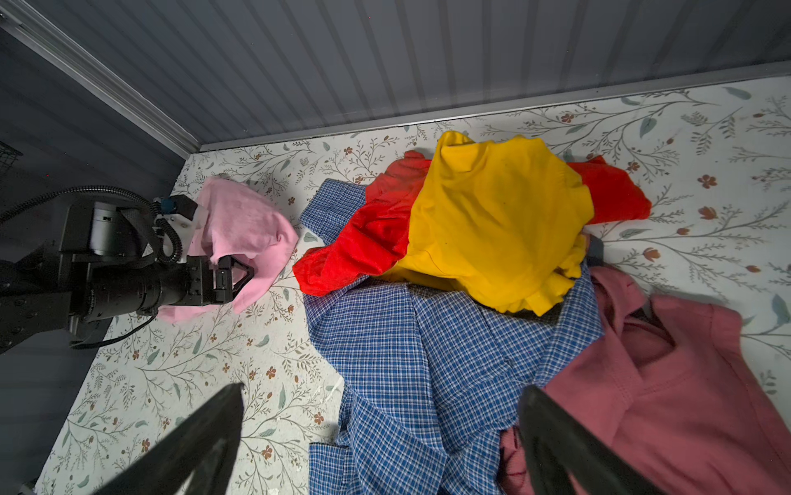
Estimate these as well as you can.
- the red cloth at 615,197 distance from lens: 32.9 cm
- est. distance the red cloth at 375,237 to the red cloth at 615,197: 28.9 cm
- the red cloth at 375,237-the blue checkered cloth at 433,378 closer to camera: The blue checkered cloth
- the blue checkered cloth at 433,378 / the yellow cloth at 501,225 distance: 15.2 cm
